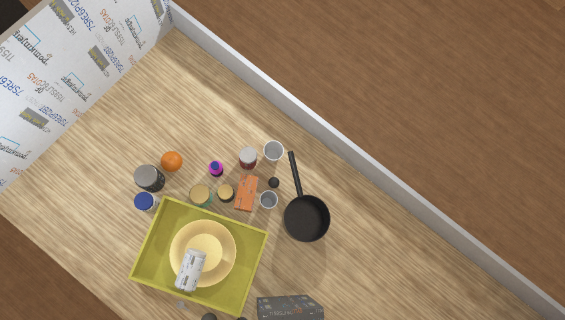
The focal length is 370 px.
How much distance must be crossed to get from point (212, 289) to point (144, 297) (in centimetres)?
23.7

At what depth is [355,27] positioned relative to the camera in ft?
8.60

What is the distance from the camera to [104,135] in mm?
1408

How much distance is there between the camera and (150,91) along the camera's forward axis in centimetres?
146.7

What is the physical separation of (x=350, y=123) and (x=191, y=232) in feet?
4.76

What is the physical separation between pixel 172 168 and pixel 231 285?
476 millimetres

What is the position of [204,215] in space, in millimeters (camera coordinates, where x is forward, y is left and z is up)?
(1377, 294, -206)

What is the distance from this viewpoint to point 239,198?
1.33 m

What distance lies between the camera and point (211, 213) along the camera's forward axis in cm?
131.0

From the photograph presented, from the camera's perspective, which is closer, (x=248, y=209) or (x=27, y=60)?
(x=27, y=60)

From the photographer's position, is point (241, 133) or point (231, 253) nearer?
point (231, 253)

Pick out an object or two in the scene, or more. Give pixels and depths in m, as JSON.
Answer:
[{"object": "bottle", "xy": [216, 169], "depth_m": 1.315}, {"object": "can", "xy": [200, 195], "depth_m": 1.286}, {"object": "cup", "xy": [268, 199], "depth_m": 1.414}]

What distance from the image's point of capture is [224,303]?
1.31 meters

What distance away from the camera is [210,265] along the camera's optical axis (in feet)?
4.38

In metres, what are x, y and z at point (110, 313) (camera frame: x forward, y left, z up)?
(2.047, 0.960, -0.853)

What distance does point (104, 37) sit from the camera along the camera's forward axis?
1235 millimetres

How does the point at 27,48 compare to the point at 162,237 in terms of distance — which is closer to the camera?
the point at 27,48

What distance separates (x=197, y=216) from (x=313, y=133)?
1.828ft
